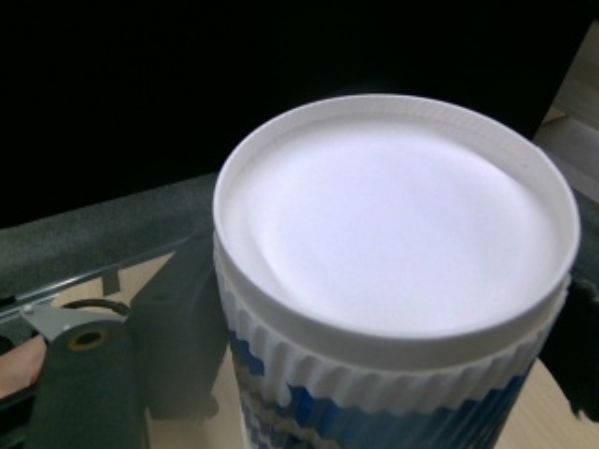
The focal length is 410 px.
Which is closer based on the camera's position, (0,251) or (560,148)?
(0,251)

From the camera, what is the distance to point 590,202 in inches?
60.85

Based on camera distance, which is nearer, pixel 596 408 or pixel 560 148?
pixel 596 408

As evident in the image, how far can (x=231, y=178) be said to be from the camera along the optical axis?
0.08m

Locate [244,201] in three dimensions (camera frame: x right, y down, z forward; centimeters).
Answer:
(-1.0, -0.4, 7.6)

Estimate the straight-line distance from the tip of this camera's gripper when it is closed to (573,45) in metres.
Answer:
1.37

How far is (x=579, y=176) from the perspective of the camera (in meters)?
1.67

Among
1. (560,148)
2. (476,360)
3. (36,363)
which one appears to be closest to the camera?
(476,360)

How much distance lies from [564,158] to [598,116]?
1.106 feet

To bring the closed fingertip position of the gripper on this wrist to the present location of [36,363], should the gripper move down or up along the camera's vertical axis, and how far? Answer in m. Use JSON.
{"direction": "down", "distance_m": 0.105}

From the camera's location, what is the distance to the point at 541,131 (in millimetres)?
1927

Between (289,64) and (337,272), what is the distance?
1.31 metres

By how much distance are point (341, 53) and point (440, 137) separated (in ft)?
4.26

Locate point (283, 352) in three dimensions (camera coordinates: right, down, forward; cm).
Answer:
(-0.2, 2.0, 6.3)

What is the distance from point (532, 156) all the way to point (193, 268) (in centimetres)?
7.2

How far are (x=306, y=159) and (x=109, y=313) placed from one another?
0.31 m

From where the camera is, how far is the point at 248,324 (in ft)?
0.22

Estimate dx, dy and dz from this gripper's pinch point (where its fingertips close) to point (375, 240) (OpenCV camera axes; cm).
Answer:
(-0.6, -0.4, -4.1)

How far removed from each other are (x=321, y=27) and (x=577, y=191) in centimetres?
124.7

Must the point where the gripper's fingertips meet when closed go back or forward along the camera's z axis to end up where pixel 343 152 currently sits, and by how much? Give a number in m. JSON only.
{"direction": "back", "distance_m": 0.026}

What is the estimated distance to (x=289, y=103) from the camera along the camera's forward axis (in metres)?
1.37

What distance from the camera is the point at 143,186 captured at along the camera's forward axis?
1.46 metres

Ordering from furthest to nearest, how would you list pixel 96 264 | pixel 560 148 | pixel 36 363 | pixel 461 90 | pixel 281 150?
pixel 560 148 → pixel 96 264 → pixel 461 90 → pixel 36 363 → pixel 281 150

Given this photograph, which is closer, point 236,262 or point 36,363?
point 236,262

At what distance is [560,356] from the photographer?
8.1cm

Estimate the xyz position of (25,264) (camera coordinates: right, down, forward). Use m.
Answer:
(-0.972, 0.143, 1.535)

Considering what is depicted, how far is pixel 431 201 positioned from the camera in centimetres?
7.5
